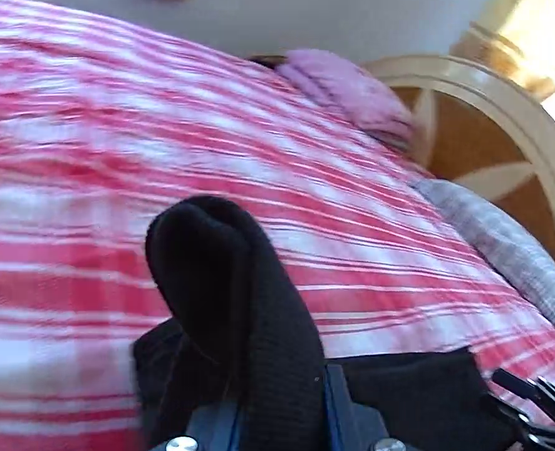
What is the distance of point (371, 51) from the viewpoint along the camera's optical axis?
1.95 m

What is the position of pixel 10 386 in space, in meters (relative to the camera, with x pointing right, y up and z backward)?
(-0.157, -0.087, -0.168)

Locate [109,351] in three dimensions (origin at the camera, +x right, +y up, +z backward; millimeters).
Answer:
(-112, -80, -227)

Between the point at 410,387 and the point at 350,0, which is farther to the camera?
the point at 350,0

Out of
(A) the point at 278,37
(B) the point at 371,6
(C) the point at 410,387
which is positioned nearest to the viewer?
(C) the point at 410,387

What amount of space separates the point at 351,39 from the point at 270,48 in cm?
53.4

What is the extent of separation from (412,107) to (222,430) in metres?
1.76

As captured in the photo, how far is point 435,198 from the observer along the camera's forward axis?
1063mm

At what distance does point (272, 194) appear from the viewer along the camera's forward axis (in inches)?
21.67

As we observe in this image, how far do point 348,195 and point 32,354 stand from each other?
62.2 cm

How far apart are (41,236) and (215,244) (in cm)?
23.2

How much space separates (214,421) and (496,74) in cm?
164.0

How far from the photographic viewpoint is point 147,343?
0.770 feet

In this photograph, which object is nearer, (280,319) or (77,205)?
(280,319)

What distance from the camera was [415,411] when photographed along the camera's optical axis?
0.988ft

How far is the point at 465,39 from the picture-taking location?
56.33 inches

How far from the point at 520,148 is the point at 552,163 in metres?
0.14

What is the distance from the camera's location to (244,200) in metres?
0.50

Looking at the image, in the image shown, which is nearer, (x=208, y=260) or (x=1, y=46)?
(x=208, y=260)

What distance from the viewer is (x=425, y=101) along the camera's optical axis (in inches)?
61.51

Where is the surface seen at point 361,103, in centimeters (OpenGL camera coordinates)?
(30.3, 45.5, -133.4)

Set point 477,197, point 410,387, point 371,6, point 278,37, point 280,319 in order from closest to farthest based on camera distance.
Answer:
point 280,319 < point 410,387 < point 477,197 < point 371,6 < point 278,37

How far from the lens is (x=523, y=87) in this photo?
123.2 centimetres
